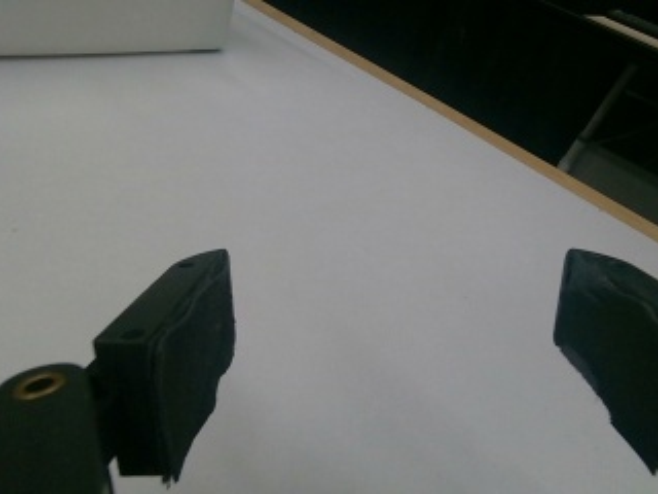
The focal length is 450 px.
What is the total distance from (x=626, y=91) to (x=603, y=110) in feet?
0.269

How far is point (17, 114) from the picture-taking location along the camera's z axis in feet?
0.890

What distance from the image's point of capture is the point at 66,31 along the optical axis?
325 mm

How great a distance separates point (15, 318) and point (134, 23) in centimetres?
27.0

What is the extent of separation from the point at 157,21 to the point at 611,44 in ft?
3.207

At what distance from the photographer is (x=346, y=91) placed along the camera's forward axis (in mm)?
444

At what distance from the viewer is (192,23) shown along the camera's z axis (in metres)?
0.387

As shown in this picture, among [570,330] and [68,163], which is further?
[68,163]

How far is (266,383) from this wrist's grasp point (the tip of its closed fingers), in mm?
93

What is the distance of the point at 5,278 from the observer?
0.611 feet

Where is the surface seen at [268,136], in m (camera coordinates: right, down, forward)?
(-0.044, -0.081, 0.332)

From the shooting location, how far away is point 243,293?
0.698 feet

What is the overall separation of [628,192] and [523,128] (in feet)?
1.554

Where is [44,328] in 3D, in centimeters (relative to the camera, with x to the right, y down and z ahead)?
(-10.7, 3.1, 17.4)

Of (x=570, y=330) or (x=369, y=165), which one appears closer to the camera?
(x=570, y=330)

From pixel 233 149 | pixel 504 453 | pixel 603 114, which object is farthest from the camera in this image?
pixel 603 114

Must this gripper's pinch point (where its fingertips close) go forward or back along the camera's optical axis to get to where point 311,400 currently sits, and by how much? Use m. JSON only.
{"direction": "forward", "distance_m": 0.067}

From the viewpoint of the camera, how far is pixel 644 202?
1480mm

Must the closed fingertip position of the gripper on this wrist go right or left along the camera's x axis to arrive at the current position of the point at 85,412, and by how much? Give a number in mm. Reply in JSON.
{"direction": "left", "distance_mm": 45}

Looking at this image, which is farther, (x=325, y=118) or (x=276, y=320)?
(x=325, y=118)

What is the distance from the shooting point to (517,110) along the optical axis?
1.764 metres

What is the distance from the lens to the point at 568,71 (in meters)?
1.550

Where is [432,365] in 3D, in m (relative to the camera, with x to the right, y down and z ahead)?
(0.049, 0.056, 0.208)

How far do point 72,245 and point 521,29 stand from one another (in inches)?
72.27

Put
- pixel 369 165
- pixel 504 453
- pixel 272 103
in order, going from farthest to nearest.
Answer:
pixel 272 103
pixel 369 165
pixel 504 453

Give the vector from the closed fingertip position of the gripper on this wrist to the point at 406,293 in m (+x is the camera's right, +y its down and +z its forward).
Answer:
(0.027, 0.019, 0.130)

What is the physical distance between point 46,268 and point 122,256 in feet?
0.097
